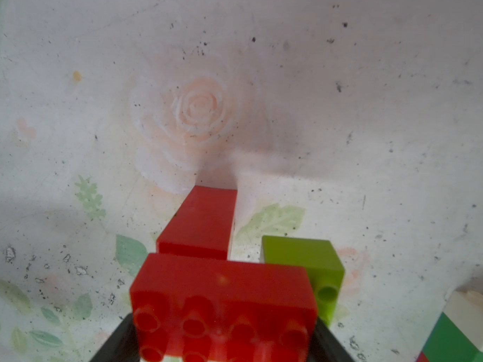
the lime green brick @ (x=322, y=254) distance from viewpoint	11 centimetres
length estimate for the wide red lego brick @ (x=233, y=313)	6 centimetres
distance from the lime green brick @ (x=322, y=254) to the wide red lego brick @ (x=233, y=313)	5 centimetres
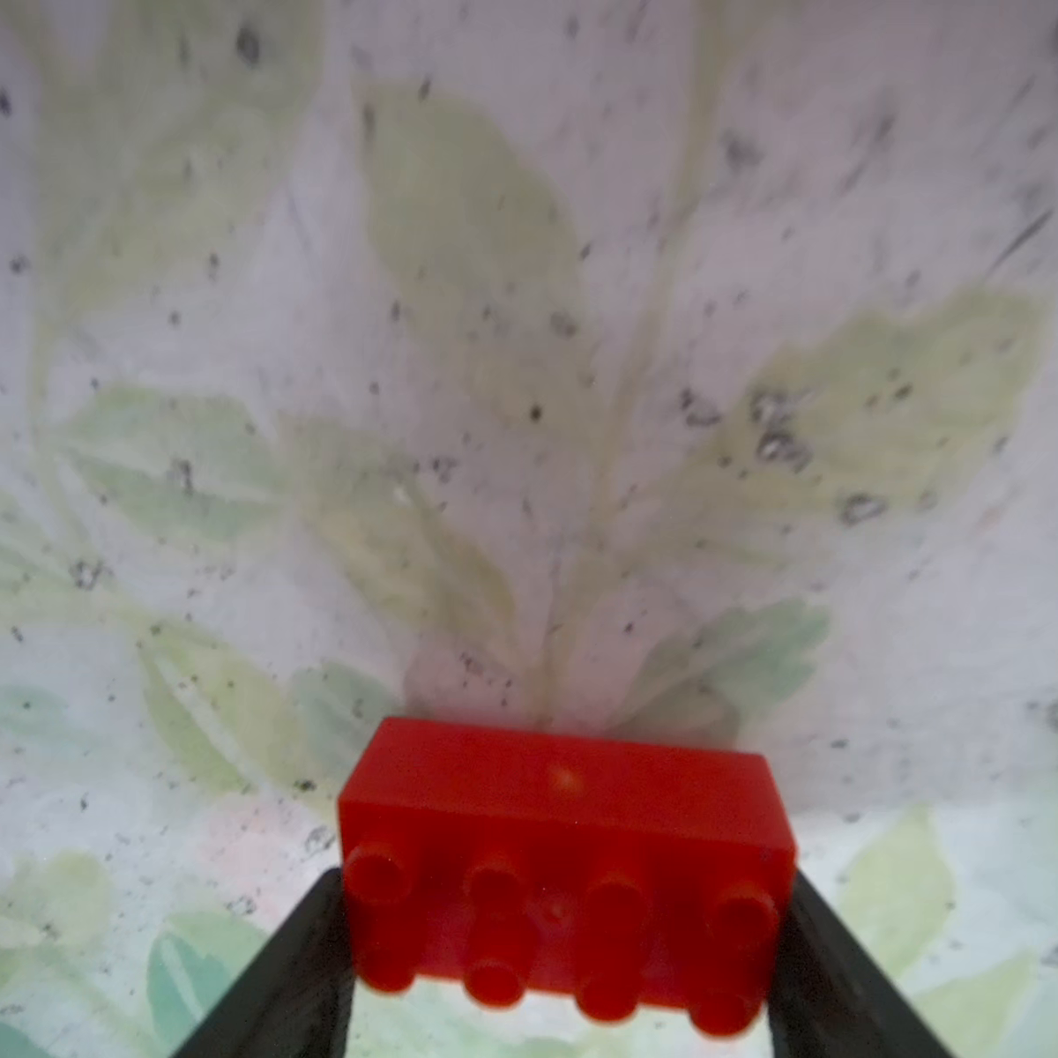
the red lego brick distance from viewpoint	8 centimetres
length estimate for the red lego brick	6 centimetres
